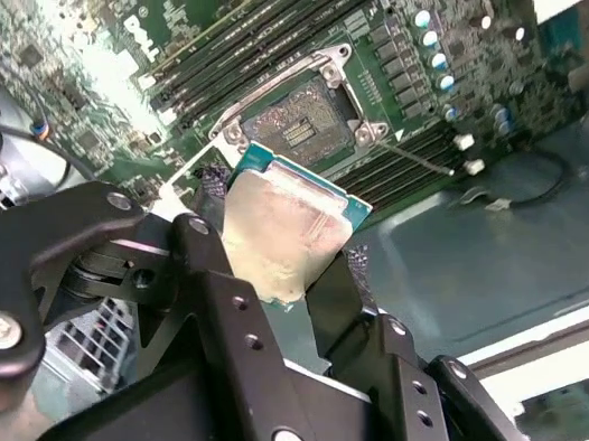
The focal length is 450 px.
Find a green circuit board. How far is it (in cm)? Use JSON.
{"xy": [100, 50], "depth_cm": 26.8}
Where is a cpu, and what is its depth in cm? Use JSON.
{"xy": [288, 230], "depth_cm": 14.3}
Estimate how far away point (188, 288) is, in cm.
9.2
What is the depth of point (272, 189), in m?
0.136
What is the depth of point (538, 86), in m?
0.274
